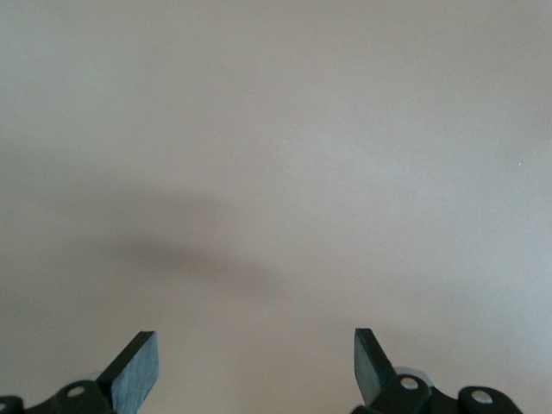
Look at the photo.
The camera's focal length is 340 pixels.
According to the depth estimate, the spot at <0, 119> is 0.325m from the camera.
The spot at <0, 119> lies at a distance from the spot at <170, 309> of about 0.254m.
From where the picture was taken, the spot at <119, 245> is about 0.351m away.
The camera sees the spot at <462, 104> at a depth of 0.366m.
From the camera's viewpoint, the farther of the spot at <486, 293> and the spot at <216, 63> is the spot at <486, 293>.
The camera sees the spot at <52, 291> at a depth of 0.351m.
